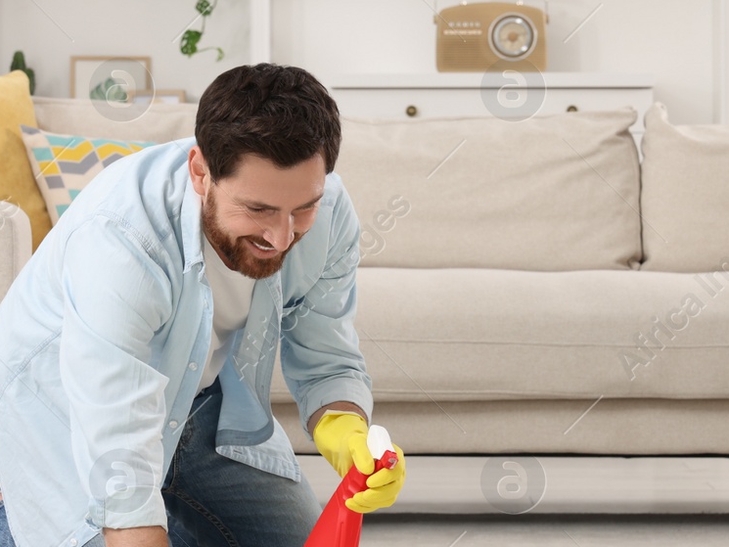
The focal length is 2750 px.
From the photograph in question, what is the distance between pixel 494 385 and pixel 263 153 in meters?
2.37

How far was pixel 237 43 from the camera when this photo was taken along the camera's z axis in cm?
847

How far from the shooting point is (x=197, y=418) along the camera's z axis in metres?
3.47

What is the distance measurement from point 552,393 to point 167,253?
2113 mm

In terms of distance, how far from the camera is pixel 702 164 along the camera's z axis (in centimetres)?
607

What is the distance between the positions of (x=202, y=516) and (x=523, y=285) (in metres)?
1.66

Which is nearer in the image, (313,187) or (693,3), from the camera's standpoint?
(313,187)

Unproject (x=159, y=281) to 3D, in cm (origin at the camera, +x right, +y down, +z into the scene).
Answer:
(-21, 1, 282)

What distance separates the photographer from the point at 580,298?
4.99 m

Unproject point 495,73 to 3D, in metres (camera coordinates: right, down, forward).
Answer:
(0.38, -0.58, 8.06)

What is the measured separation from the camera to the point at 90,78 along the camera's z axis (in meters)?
8.40

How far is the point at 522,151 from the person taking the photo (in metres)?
6.15

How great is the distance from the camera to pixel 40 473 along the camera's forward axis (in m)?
3.07

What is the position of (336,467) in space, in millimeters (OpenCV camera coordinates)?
(-32, 219, 3104)

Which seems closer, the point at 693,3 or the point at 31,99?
the point at 31,99

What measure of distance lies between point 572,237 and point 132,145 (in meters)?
0.99

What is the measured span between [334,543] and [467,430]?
6.61 ft

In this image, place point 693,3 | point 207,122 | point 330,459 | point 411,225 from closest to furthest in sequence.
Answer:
point 207,122, point 330,459, point 411,225, point 693,3

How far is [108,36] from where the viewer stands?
8468mm

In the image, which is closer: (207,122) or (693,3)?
(207,122)

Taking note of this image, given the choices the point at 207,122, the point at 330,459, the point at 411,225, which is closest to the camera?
the point at 207,122

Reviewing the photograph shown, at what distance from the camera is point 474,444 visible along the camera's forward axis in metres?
4.95

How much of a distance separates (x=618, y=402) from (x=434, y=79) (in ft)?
10.5
